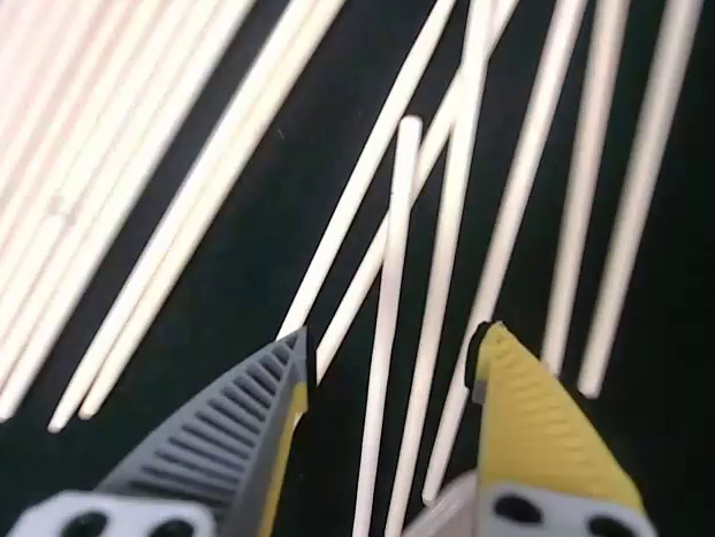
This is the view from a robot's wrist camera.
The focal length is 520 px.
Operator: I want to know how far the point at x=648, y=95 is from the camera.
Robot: 148 millimeters
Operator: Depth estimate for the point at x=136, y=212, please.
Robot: 146 millimeters
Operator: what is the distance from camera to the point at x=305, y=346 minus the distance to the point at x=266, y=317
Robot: -39 millimeters
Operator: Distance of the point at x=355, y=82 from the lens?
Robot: 143 millimeters
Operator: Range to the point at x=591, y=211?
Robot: 158 millimeters
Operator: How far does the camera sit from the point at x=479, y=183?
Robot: 150 millimeters
